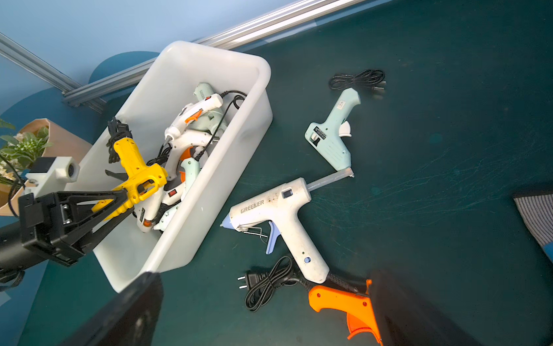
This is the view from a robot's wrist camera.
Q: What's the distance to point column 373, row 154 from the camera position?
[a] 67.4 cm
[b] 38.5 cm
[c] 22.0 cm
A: b
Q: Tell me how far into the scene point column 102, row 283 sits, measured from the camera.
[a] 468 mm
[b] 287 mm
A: a
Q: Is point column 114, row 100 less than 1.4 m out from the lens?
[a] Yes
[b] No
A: a
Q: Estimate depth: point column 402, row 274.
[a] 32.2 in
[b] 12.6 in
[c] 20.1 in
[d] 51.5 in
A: b
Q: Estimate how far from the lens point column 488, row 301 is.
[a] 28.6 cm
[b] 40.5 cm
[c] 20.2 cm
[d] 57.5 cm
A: a
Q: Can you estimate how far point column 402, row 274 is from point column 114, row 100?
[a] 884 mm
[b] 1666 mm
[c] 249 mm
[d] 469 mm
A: a
